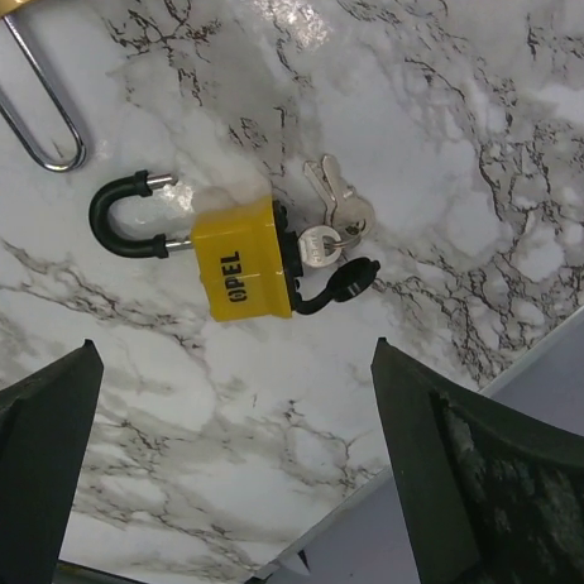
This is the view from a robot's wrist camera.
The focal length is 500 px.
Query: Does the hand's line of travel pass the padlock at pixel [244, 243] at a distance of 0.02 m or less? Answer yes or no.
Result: yes
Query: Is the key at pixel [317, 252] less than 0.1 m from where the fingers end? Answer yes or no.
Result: yes
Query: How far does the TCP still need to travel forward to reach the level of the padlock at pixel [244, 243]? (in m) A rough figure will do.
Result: 0.06 m
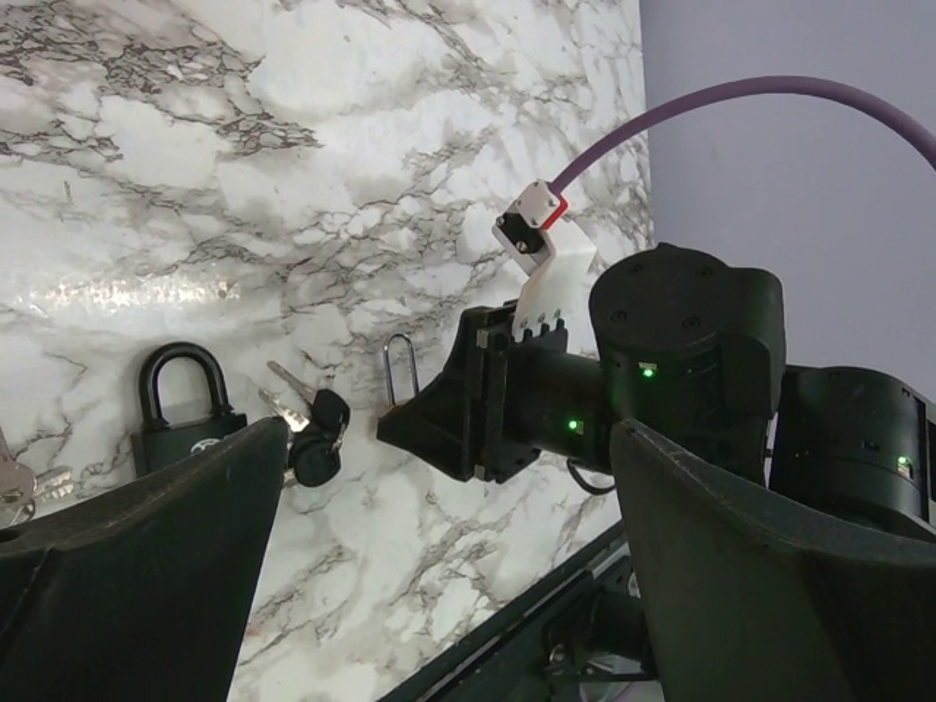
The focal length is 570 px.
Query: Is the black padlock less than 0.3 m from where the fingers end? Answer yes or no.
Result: yes
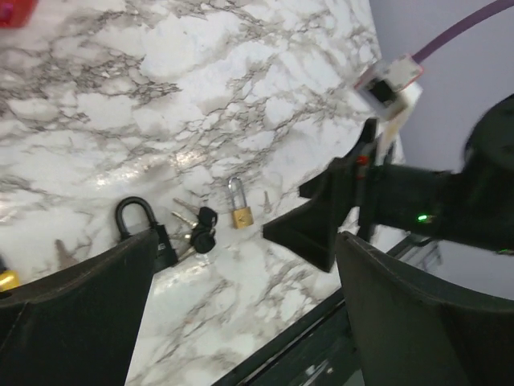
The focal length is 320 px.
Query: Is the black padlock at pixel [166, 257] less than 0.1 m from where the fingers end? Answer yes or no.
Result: no
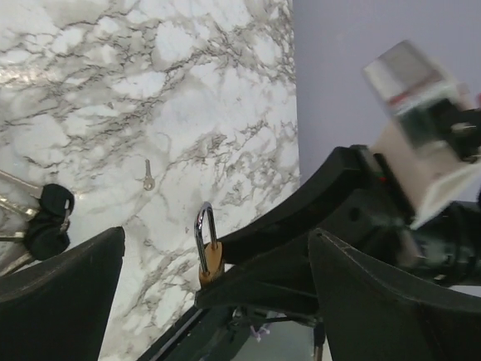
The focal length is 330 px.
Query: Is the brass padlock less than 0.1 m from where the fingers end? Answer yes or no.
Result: yes
